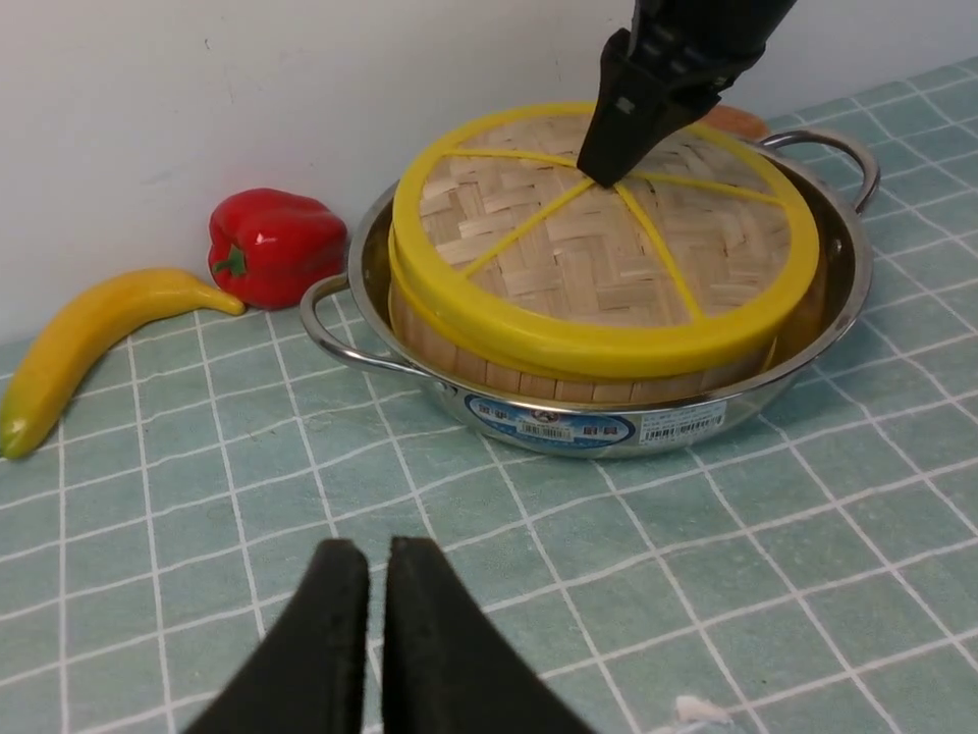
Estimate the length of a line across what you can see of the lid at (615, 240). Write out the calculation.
True size ≈ 21.9 cm
Opposite edges: (393, 237), (817, 244)
Size in pixels = √((817 − 393)² + (244 − 237)²) = 424 px
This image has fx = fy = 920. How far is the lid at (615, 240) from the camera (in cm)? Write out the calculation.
Depth = focal length × true size ÷ size in pixels = 920 × 21.9 ÷ 424 = 47.5 cm
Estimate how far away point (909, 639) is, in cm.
39.5
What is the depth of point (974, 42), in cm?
72.1
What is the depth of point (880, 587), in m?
0.41
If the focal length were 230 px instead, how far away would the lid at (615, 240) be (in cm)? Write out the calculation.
Depth = focal length × true size ÷ size in pixels = 230 × 21.9 ÷ 424 = 11.9 cm
